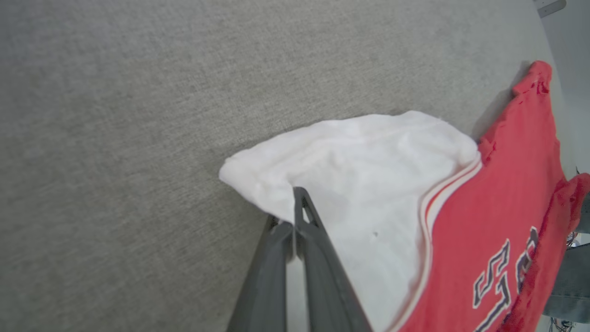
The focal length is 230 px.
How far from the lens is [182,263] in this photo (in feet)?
0.33

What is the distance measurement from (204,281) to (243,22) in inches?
5.23

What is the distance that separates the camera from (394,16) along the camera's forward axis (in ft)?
0.58

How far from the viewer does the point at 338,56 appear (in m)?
0.15

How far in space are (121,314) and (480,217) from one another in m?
0.25

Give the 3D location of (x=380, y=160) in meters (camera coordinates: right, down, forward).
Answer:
(0.053, 0.002, 0.142)

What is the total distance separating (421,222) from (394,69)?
0.364 feet

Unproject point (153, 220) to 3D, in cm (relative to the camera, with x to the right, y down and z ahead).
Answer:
(-6.1, 2.8, 9.8)

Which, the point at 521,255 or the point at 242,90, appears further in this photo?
the point at 521,255

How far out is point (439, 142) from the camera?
0.519 feet

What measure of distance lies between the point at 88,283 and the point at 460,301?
0.23 m

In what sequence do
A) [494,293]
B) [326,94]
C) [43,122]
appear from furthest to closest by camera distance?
[494,293]
[326,94]
[43,122]

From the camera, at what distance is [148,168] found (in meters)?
0.10

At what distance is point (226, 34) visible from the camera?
118mm

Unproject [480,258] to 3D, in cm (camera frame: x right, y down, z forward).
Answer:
(15.6, 8.6, 18.6)

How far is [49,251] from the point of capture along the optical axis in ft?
0.27

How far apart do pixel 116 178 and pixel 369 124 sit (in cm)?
13.6

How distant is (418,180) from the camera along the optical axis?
0.493ft

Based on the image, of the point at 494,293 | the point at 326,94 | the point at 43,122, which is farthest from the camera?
the point at 494,293

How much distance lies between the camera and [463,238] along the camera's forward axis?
7.00 inches

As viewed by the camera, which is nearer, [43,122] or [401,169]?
[43,122]

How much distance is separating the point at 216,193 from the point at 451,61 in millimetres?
229

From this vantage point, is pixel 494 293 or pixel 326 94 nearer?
pixel 326 94
